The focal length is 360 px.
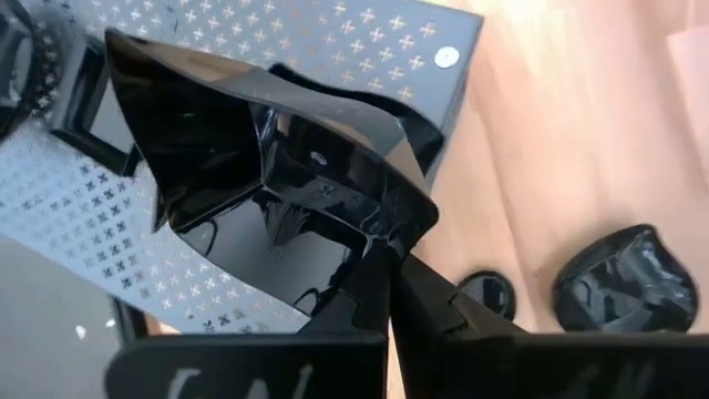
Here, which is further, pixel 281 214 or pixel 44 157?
pixel 44 157

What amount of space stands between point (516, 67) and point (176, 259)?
0.946ft

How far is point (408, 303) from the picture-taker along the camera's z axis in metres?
0.079

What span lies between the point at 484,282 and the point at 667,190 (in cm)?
15.0

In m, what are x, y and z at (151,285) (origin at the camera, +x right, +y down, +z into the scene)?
(-0.128, 0.051, 0.221)

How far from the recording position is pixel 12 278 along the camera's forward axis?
5.441 ft

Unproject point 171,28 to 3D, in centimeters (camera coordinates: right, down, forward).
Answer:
(-10.9, -10.2, 20.8)

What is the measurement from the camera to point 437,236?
1.012ft

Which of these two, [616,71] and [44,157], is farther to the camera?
[616,71]

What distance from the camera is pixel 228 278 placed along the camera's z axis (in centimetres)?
20.7

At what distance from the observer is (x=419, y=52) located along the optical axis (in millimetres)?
175

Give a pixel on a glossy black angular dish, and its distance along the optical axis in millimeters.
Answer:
(239,140), 126 millimeters

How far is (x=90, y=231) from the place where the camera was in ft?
0.761

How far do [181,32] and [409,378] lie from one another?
0.722ft

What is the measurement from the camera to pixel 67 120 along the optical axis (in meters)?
0.212

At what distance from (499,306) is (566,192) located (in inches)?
4.15

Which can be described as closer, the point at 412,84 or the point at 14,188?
the point at 412,84

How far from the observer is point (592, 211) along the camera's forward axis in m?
0.277
